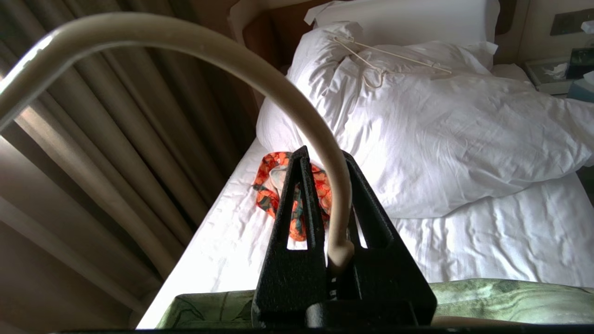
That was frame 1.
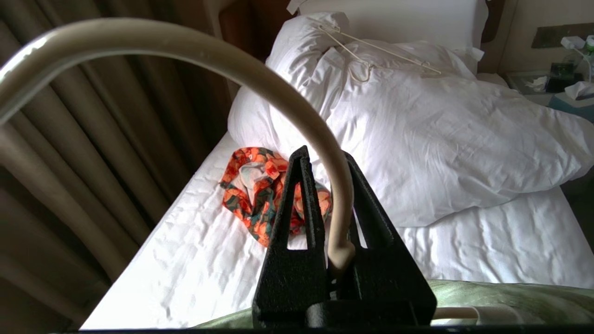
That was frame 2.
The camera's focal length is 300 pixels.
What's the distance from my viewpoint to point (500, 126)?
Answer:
Approx. 0.75 m.
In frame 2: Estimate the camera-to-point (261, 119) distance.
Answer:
Approx. 1.03 m.
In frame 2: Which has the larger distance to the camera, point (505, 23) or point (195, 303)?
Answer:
Point (505, 23).
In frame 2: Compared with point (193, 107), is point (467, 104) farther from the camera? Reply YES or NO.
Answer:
NO.
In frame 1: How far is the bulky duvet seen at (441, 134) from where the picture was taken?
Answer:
Approx. 0.81 m.
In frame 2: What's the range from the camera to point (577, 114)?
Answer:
Approx. 1.09 m.
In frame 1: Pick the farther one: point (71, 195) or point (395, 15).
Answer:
Point (71, 195).
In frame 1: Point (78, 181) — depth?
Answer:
Approx. 1.33 m.
